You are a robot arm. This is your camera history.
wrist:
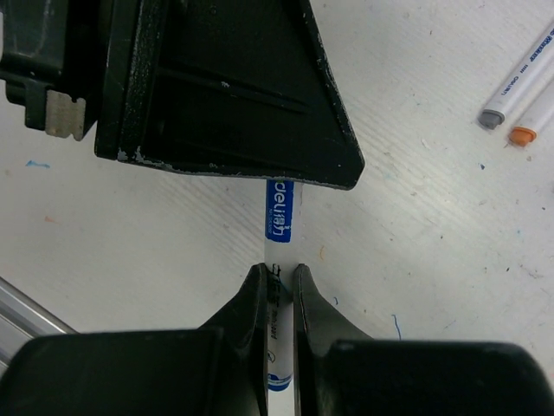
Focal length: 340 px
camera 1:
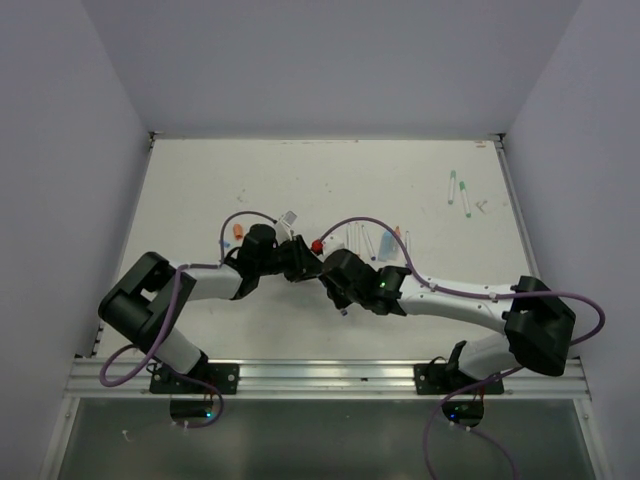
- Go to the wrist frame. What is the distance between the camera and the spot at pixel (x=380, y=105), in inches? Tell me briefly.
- Roughly 8.0 in from the viewpoint.
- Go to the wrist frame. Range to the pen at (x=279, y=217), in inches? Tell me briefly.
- Roughly 5.2 in from the viewpoint.
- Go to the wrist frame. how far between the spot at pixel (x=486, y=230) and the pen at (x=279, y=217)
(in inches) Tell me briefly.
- Somewhere around 5.8 in.
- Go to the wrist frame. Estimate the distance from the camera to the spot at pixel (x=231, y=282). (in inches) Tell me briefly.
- Somewhere near 8.7 in.
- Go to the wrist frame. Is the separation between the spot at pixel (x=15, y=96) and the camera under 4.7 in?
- Yes
